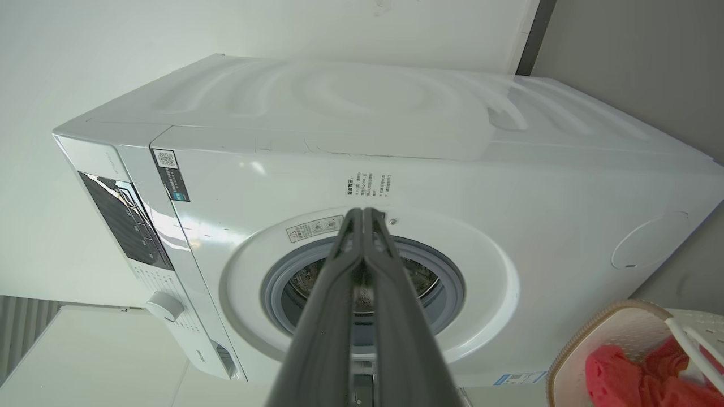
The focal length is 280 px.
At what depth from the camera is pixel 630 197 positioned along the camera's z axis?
333mm

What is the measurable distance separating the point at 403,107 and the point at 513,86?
0.361 meters

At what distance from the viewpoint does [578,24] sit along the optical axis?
0.645 meters

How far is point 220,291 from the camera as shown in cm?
43.4

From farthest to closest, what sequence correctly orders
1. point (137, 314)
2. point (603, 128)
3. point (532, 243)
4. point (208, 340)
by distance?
point (137, 314) → point (208, 340) → point (603, 128) → point (532, 243)

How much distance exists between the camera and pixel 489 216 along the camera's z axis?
0.342 meters

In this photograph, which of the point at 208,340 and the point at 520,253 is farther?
the point at 208,340

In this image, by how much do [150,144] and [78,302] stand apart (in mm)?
1617

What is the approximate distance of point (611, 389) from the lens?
362 millimetres

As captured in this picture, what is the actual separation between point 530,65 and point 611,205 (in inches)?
25.90

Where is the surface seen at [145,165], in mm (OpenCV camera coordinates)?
(-234, -37, 298)

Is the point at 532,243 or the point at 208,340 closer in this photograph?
the point at 532,243

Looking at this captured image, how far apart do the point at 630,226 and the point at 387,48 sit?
0.693 meters

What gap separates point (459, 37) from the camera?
77.2 cm

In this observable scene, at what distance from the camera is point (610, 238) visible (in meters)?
0.374

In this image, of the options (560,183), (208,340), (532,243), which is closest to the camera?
(560,183)

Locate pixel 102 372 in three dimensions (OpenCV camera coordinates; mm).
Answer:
(-997, 665, 1014)

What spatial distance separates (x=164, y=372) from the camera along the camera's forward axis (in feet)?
3.401

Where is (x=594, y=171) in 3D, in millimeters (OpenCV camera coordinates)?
(266, -32, 311)

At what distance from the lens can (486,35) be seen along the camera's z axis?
2.522 ft

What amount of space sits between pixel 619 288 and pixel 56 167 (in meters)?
1.501

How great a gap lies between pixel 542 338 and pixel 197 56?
108.9 centimetres

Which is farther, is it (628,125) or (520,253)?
(628,125)
